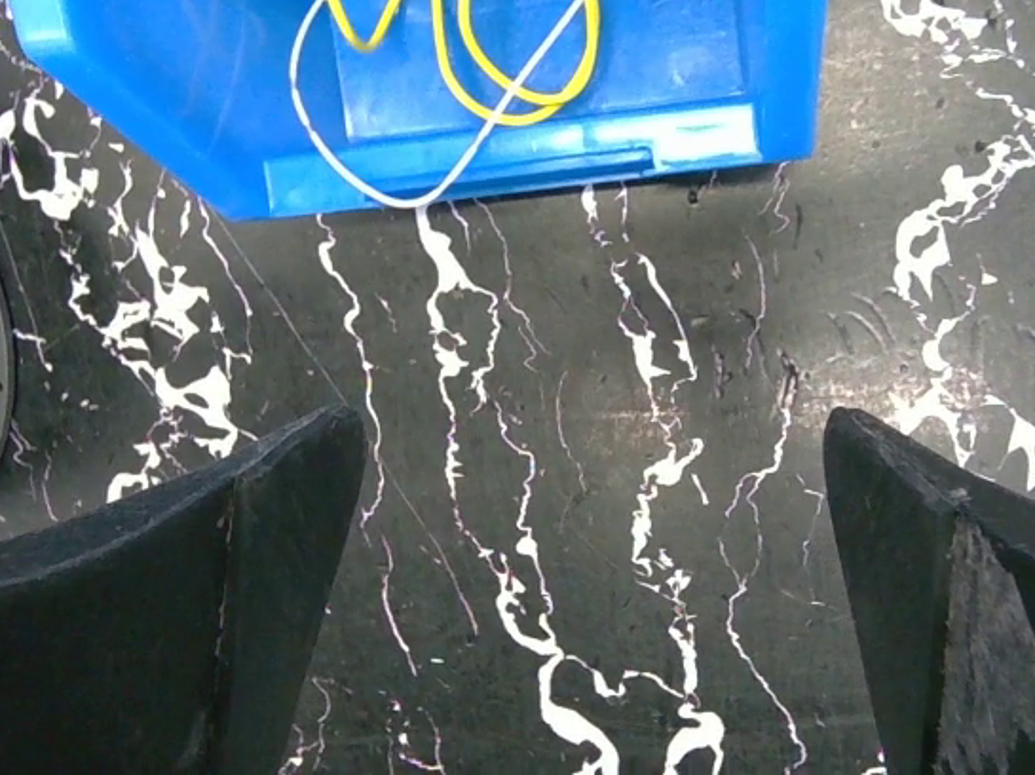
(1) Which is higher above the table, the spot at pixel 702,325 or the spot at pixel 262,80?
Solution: The spot at pixel 262,80.
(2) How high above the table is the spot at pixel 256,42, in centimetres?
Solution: Around 5.6 centimetres.
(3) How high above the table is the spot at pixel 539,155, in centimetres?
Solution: Around 5.7 centimetres.
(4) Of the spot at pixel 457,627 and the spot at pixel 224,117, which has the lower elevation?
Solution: The spot at pixel 457,627.
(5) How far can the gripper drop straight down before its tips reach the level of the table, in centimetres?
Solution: Around 11.9 centimetres.
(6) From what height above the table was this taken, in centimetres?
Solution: Around 26.1 centimetres.
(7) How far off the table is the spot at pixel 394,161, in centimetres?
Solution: Around 5.6 centimetres.
